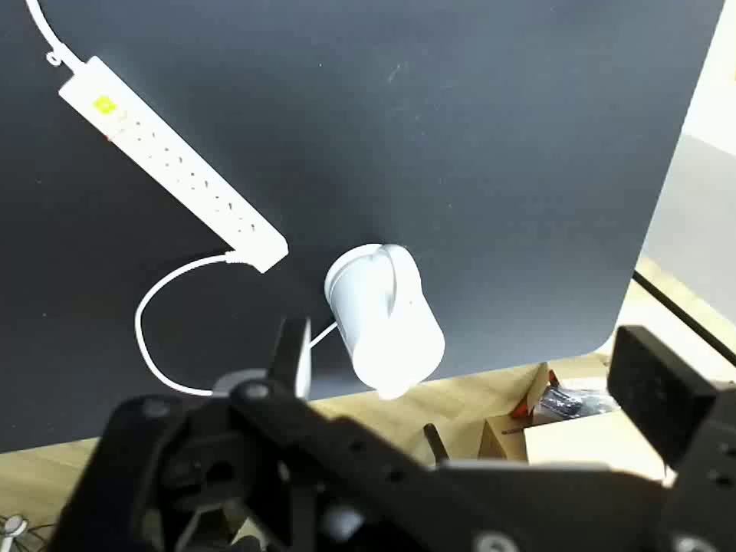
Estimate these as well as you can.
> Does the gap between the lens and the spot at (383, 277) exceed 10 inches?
Yes
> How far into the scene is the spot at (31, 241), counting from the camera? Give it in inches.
27.8 inches
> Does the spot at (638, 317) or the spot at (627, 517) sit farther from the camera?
The spot at (638, 317)
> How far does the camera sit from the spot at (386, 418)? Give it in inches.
85.5 inches
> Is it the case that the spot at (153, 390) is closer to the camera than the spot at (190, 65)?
No
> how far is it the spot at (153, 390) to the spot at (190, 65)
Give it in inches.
20.0 inches
